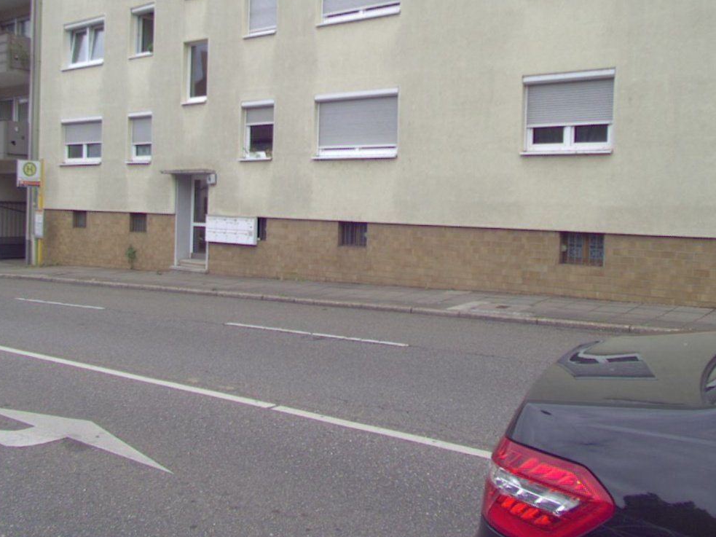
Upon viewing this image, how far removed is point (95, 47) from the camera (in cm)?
2149

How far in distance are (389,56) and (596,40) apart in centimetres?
420

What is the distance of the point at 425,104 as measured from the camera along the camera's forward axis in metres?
14.3

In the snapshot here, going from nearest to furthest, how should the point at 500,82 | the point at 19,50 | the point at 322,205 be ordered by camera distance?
the point at 500,82 → the point at 322,205 → the point at 19,50

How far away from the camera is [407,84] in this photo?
14527 mm

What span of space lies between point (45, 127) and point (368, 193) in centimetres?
1292

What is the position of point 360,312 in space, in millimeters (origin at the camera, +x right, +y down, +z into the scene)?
(36, 706, 12266)

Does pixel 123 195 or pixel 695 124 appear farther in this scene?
pixel 123 195

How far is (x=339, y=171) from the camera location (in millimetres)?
15654

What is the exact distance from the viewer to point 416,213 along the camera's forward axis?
14.6 metres

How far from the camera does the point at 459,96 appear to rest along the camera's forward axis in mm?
13813

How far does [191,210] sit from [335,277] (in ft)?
17.6

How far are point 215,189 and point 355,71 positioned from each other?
4937 millimetres

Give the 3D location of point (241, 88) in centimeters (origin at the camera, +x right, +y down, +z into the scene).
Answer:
(-284, -425, 1730)

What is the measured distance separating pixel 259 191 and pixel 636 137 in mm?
8584

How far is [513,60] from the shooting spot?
13177 millimetres

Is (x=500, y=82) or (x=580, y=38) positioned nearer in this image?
(x=580, y=38)

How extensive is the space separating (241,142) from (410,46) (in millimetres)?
5137

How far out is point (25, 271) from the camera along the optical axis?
22084 mm

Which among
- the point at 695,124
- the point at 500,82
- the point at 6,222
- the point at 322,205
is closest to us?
the point at 695,124

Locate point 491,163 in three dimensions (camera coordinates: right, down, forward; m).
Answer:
(2.48, -1.90, 13.56)

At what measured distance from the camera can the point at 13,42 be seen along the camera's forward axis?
22.4m

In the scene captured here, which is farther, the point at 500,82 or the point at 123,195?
the point at 123,195
